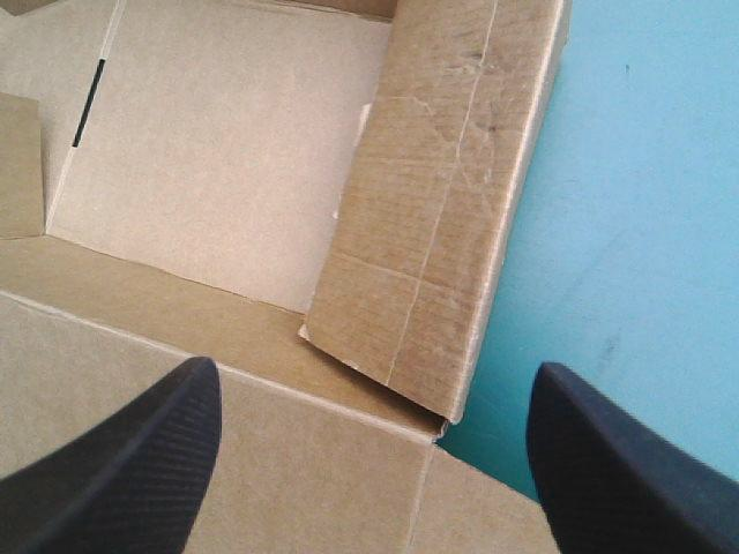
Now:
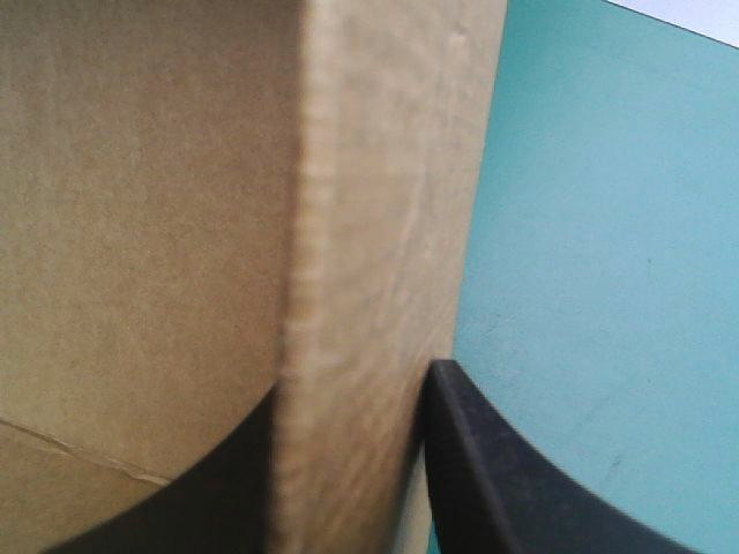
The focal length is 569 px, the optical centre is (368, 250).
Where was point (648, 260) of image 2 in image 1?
[635, 63]
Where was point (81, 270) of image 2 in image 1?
out of view
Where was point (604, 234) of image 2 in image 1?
[570, 41]
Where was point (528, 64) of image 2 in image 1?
out of view
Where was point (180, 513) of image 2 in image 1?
on the gripper
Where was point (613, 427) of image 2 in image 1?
[608, 303]
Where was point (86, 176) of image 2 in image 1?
out of view
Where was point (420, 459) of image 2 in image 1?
moved
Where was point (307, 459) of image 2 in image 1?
moved
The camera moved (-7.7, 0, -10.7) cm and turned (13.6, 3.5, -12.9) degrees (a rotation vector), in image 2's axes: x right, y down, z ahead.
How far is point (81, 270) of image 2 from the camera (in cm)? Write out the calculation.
Same point in image 1: out of view, so can't triangulate
Estimated depth ≈ 17.4 cm
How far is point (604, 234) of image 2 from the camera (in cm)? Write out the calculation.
Same point in image 1: (570, 41)
Lens distortion: small
Corrected for the turn = (570, 41) rotated by (-13.6, -3.5, 12.9) degrees = (547, 228)
Parallax in x = 547 - 604 = -57 px
Pixels from centre = 547 - 368 = 179 px
Depth = (focal length · move right - pixels from centre · move ahead) / parallax = (569 · (-7.7) - 179 · (-10.7)) / (-57) = (-4381.3 - (-1915.3)) / (-57) = -2466 / (-57) = 43.3 cm
